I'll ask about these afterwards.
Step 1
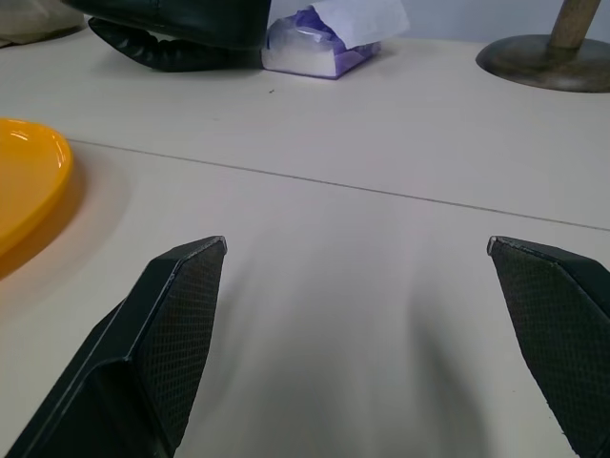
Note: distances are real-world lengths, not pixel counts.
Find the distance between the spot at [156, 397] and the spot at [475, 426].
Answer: Best guess: 10.6cm.
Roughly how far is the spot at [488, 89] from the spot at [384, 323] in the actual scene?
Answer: Straight line: 32.5cm.
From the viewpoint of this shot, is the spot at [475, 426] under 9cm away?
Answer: no
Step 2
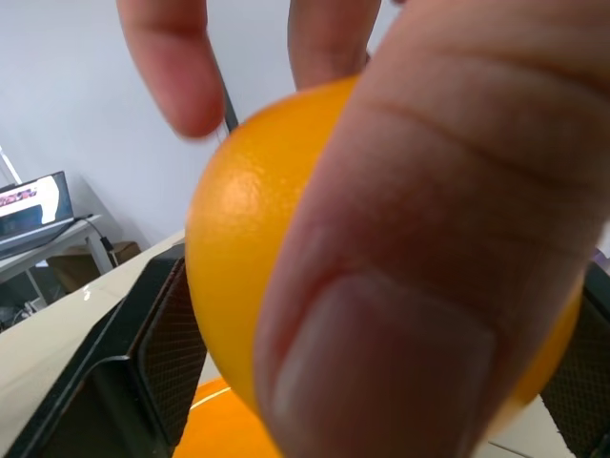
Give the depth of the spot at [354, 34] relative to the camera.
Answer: 9.9cm or so.
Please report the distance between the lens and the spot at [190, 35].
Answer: That's 8.4cm.
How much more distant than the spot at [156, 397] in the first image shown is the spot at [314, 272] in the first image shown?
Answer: The spot at [314, 272] in the first image shown is 11.3cm farther back.
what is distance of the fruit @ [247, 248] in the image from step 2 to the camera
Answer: 5.7cm.
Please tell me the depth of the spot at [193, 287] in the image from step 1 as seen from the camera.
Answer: Somewhere near 8.0cm.
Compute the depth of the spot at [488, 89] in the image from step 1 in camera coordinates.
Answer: Its depth is about 37.5cm.
